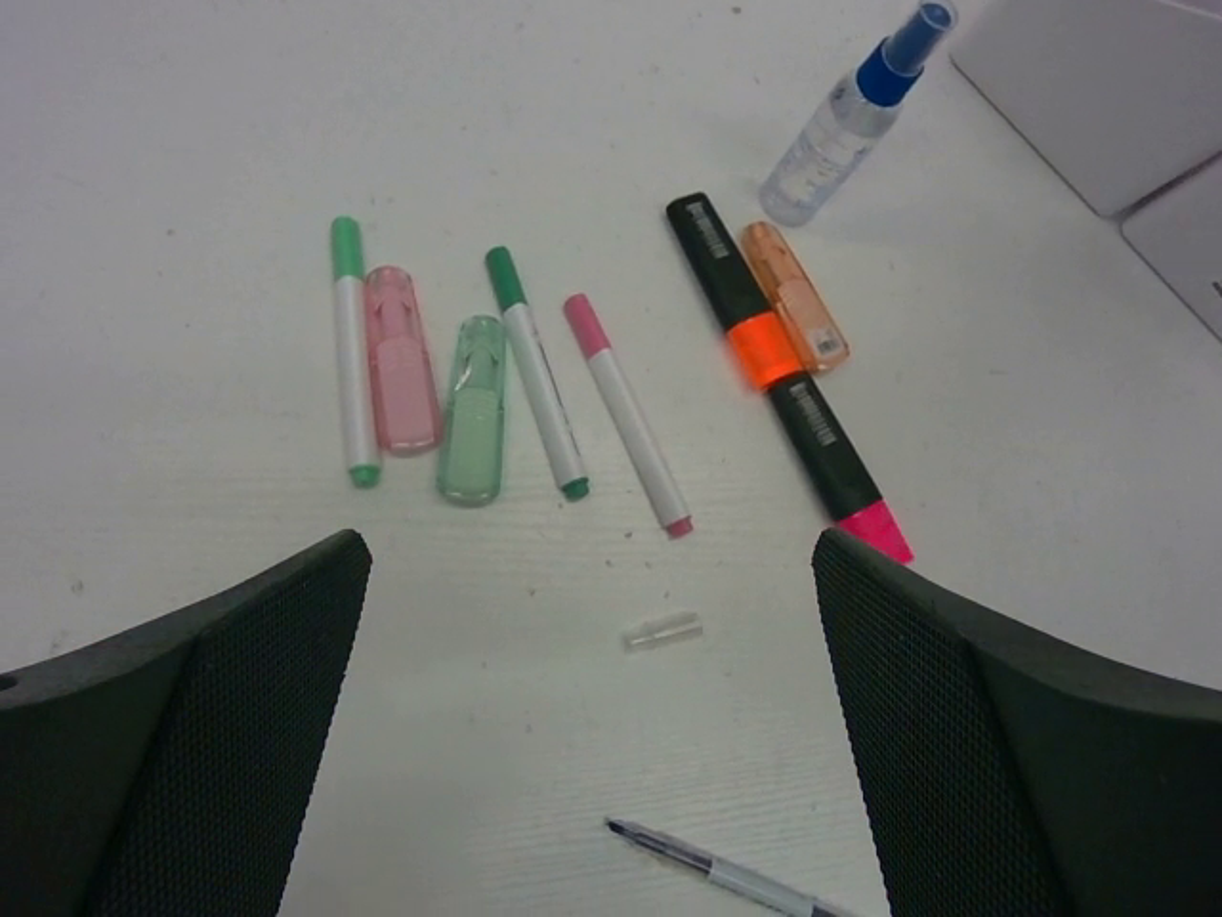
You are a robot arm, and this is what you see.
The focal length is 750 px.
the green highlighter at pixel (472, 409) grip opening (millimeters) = 26
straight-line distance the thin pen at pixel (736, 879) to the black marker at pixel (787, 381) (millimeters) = 223
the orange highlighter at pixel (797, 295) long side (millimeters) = 86
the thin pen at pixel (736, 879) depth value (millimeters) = 308
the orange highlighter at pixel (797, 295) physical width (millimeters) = 24
